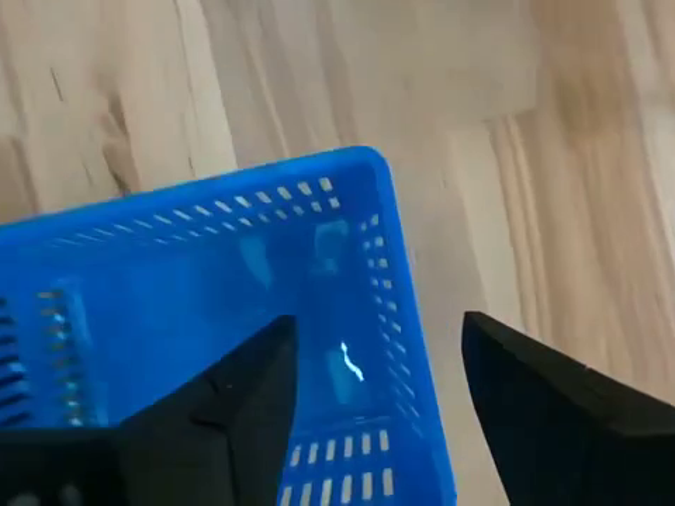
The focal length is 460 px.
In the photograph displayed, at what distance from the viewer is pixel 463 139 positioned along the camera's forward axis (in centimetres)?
19.0

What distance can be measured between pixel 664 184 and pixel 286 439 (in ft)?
0.606

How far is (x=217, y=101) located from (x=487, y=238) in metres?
0.129

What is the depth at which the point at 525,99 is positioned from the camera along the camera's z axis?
0.619ft

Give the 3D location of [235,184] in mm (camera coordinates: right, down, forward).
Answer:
(-29, -19, 130)

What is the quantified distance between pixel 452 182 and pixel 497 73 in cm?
4.9

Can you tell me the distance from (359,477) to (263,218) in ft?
0.354

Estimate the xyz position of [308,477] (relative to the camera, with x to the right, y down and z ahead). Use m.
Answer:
(-0.011, 0.089, 0.179)

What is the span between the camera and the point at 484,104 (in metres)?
0.190

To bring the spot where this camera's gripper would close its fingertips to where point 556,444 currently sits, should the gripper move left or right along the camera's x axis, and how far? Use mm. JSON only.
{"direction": "right", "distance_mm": 21}

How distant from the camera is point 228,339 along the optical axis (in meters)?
0.196

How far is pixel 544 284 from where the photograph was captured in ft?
0.617

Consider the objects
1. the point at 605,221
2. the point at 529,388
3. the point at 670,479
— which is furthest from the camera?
the point at 605,221

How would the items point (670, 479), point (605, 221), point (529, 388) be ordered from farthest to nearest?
point (605, 221)
point (529, 388)
point (670, 479)

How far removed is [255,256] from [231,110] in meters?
0.064

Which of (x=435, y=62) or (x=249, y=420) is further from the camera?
(x=435, y=62)

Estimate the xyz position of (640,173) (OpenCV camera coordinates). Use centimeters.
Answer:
(12.5, -3.3, 18.5)

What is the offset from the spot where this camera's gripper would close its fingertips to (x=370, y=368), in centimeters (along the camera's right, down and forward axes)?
(0.2, 3.0, 8.3)

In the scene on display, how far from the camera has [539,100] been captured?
0.188 m

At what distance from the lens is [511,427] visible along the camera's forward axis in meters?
0.081

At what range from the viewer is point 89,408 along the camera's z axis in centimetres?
19.5

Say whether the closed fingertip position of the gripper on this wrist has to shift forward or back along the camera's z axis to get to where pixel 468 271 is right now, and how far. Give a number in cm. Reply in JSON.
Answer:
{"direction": "forward", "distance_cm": 8.1}

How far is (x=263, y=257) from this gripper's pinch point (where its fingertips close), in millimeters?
97

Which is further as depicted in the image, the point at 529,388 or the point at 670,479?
the point at 529,388

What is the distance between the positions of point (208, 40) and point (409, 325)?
0.153m

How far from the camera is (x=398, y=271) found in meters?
0.129
